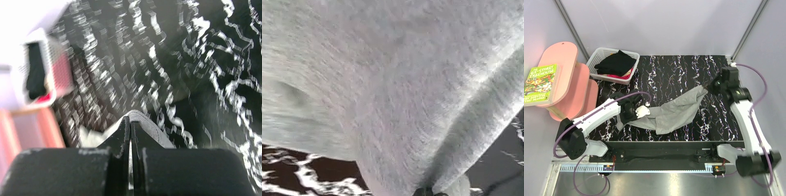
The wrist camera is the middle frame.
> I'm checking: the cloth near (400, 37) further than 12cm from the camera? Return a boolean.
true
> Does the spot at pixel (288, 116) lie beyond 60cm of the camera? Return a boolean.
false
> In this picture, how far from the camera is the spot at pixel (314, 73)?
roughly 21.1cm
